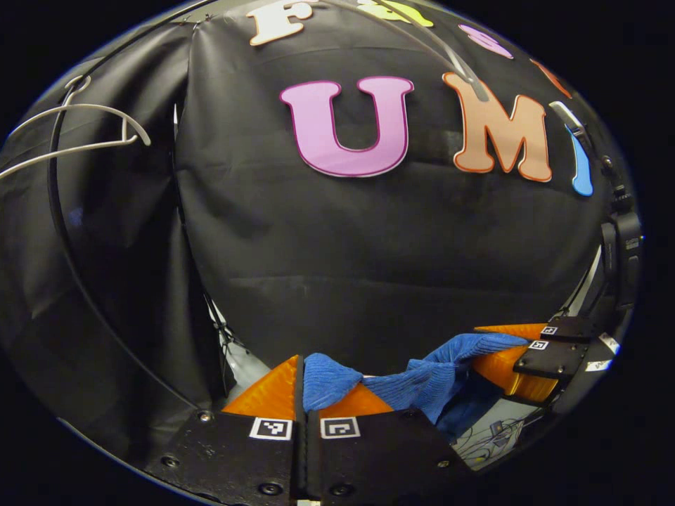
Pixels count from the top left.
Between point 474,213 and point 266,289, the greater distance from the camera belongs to point 266,289.
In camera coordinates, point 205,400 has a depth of 47.4 centimetres.
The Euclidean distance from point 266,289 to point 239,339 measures 26.1 centimetres.
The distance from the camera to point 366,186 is 44.6 centimetres.
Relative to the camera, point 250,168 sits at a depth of 45.8 centimetres.
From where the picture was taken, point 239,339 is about 61.4 centimetres away.
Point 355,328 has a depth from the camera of 54.3 centimetres.
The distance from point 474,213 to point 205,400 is 94.9 centimetres.
